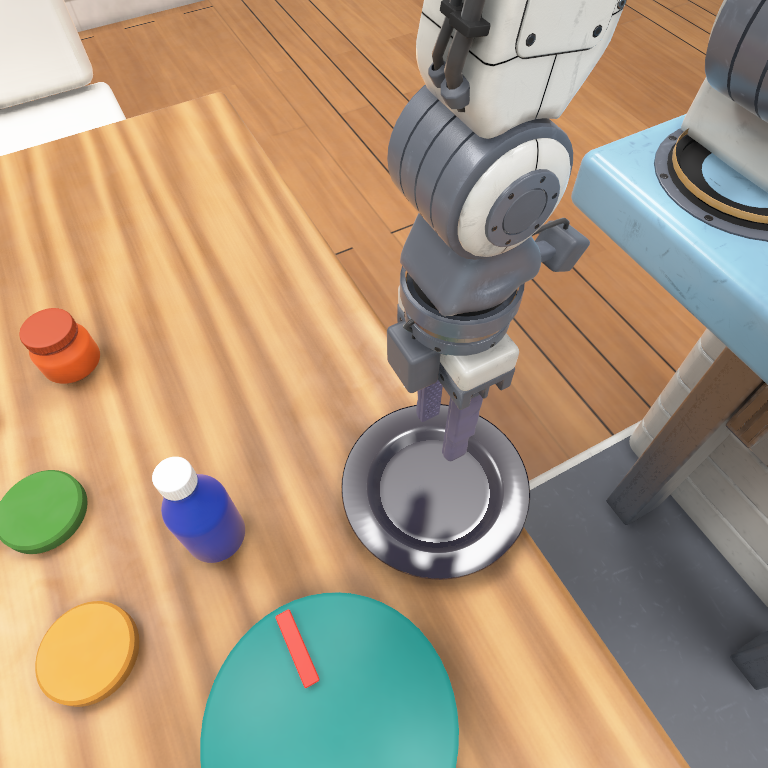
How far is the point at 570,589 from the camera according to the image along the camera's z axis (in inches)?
39.54

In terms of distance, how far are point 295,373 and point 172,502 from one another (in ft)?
0.720

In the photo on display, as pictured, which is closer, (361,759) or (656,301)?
(361,759)

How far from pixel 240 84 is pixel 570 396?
1.732 m

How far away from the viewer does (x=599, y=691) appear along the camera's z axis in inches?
18.04

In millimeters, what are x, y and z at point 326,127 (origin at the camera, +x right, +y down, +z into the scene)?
(-203, -908, 2100)

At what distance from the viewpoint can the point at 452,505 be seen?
53.7 cm

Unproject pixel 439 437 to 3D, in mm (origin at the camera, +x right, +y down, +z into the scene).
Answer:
(54, 52, 573)

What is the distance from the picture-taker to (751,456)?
2.882 feet

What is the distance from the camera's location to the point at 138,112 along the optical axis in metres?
2.165

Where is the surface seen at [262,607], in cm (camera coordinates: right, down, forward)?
(-10.1, 18.7, 49.6)

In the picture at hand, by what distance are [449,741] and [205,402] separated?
37.8 cm

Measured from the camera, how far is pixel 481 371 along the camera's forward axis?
1.117 ft

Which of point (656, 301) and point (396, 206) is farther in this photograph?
point (396, 206)

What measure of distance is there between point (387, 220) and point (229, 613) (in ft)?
4.973

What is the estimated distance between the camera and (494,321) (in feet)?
1.037

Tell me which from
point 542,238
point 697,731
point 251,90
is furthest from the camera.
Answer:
point 251,90

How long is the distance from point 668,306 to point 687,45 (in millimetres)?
1425

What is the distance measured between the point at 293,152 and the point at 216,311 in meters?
1.530

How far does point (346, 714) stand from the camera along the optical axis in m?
0.416

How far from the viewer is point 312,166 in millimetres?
1982

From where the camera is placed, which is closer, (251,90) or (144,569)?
(144,569)

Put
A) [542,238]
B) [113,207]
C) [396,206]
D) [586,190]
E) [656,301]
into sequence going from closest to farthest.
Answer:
[542,238], [586,190], [113,207], [656,301], [396,206]
